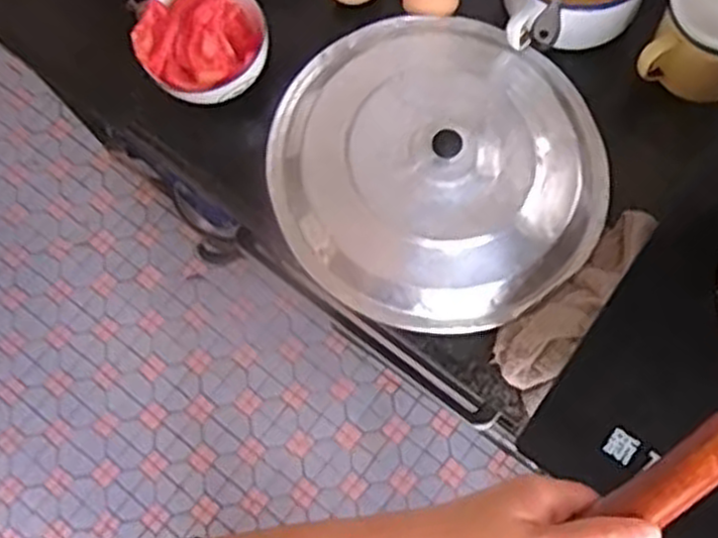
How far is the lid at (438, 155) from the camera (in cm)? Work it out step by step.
Endpoints: (265, 175), (610, 175)
Physical size ≈ 31.2 cm
Size in pixels = 610 - 265 = 345 px
Focal length ≈ 800 px
Depth = focal length * physical size / size in pixels = 800 * 31.2 / 345 = 72.3 cm
